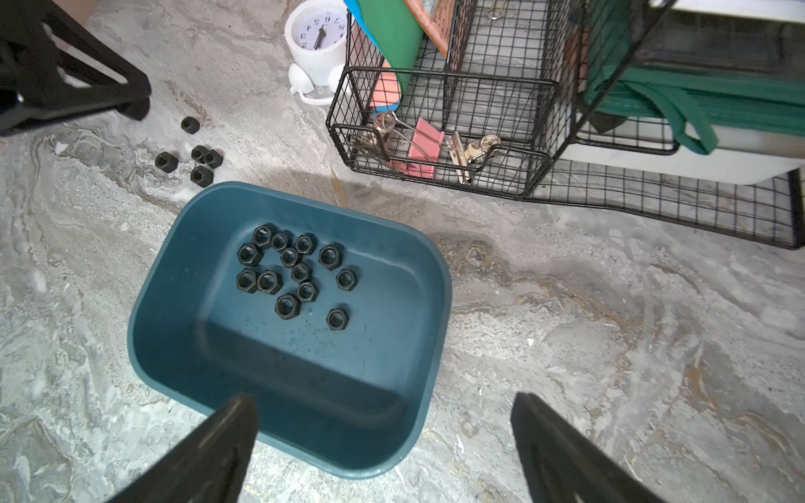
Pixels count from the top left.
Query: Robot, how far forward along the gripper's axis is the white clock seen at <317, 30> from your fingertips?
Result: The white clock seen at <317, 30> is 349 mm ahead.
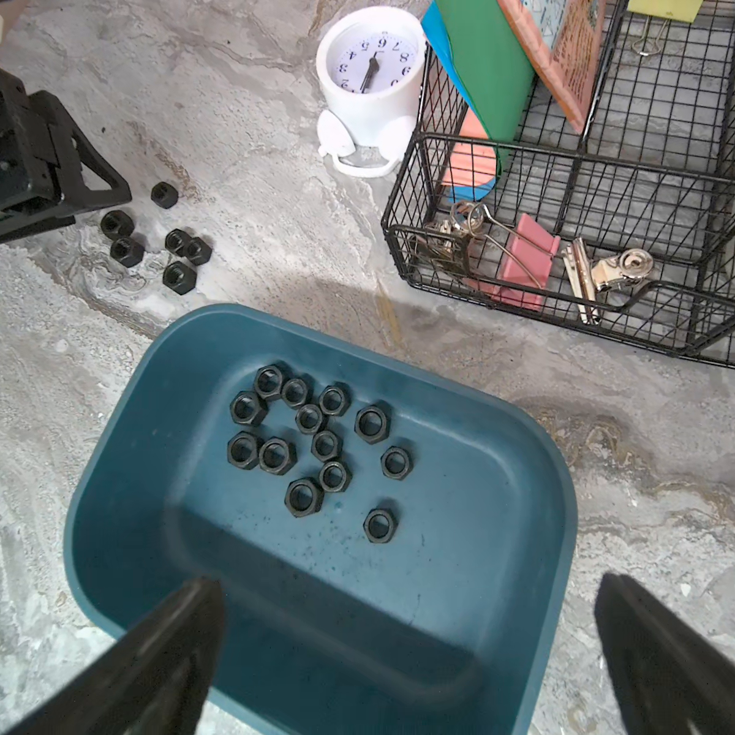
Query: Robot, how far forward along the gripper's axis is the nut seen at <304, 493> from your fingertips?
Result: The nut seen at <304, 493> is 136 mm ahead.
